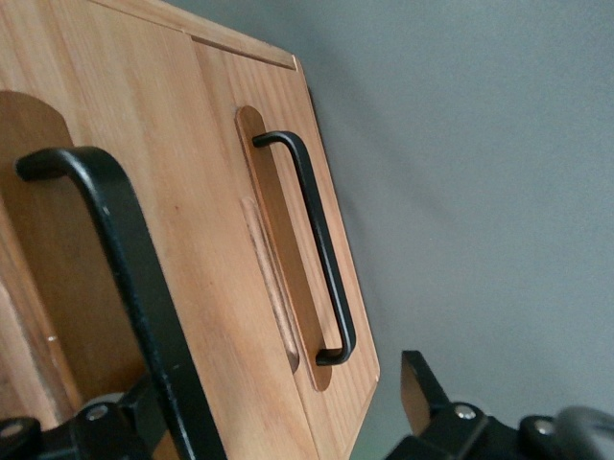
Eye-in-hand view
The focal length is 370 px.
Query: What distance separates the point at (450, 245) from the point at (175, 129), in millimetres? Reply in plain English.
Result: A straight line from the point at (450, 245) to the point at (175, 129) would be 266 millimetres long.
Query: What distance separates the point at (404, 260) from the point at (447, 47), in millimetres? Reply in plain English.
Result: A straight line from the point at (404, 260) to the point at (447, 47) would be 193 millimetres long.
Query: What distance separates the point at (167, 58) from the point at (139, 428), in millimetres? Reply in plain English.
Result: A straight line from the point at (167, 58) to the point at (139, 428) would be 159 millimetres long.
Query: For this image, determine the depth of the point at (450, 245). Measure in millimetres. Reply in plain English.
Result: The point at (450, 245) lies at roughly 344 millimetres from the camera.
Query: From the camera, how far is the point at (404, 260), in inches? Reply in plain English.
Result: The depth of the point at (404, 260) is 14.4 inches.
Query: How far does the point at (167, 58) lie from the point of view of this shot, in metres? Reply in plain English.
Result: In camera coordinates, the point at (167, 58) has a depth of 0.177 metres.
